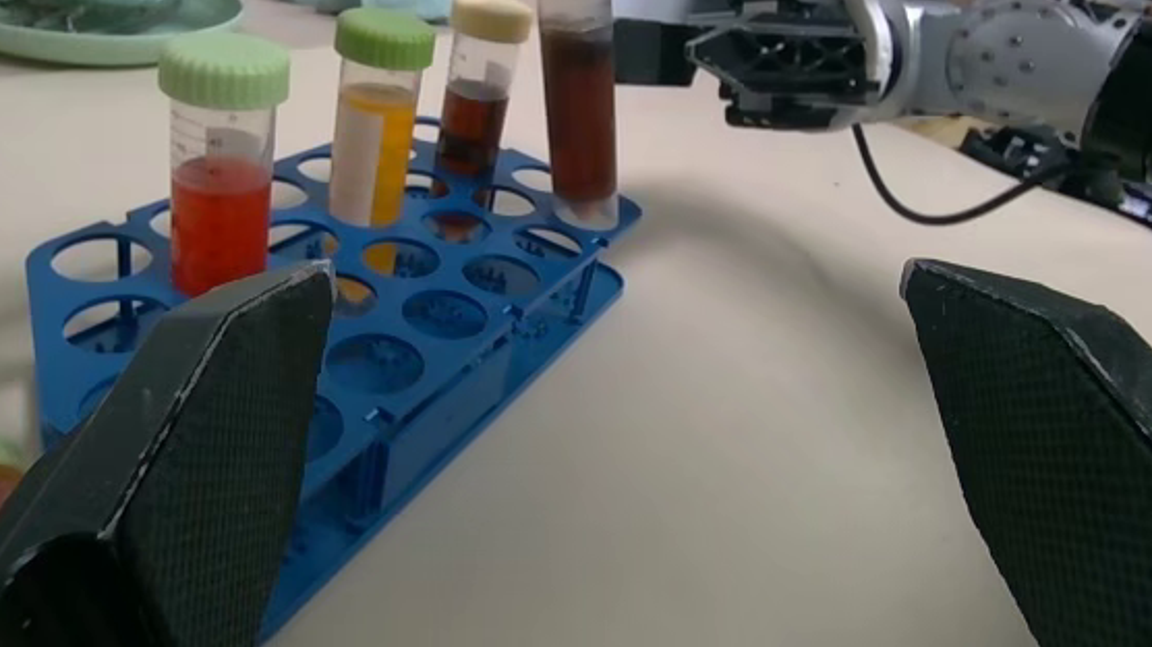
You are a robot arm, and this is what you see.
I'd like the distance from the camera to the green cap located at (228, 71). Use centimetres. About 21.9cm
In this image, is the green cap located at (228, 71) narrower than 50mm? Yes
